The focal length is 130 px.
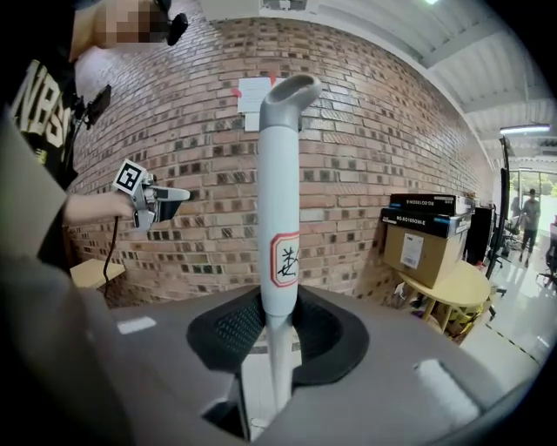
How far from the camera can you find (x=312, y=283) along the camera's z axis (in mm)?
638

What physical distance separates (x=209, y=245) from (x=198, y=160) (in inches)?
14.96

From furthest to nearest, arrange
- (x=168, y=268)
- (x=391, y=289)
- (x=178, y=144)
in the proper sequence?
(x=391, y=289), (x=168, y=268), (x=178, y=144)

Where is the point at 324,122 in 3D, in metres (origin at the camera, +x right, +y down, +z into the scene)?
(0.204, -0.454, 0.504)

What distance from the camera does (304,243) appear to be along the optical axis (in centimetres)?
59.5

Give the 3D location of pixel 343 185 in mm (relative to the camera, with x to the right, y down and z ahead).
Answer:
(294, -168, 564)

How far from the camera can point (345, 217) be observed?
59.1cm

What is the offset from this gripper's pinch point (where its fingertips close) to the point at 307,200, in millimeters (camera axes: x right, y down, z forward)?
(128, -142, 456)

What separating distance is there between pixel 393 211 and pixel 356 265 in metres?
0.344

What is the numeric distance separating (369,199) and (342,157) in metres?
0.251

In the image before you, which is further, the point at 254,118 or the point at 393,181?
the point at 393,181

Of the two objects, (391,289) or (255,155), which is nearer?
(255,155)

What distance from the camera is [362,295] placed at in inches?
27.23

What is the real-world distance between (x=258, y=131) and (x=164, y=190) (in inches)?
17.27

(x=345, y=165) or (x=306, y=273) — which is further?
(x=306, y=273)

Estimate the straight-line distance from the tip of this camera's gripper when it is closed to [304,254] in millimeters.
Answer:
524

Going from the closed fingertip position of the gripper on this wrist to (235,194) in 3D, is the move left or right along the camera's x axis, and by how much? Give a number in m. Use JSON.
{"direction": "left", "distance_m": 0.179}

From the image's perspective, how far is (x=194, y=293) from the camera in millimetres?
595

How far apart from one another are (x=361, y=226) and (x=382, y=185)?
252 millimetres

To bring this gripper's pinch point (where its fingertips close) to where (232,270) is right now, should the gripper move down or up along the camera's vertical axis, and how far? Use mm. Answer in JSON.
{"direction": "down", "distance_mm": 182}

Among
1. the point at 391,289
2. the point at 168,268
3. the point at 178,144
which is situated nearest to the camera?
the point at 178,144

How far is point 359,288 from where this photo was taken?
678mm

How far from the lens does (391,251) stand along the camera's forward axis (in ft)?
1.841

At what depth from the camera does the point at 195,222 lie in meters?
0.534

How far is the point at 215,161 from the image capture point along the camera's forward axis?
0.498 m

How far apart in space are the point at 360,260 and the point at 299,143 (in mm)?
667

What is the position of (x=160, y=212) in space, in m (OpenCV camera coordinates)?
(-0.297, -0.023, 0.262)
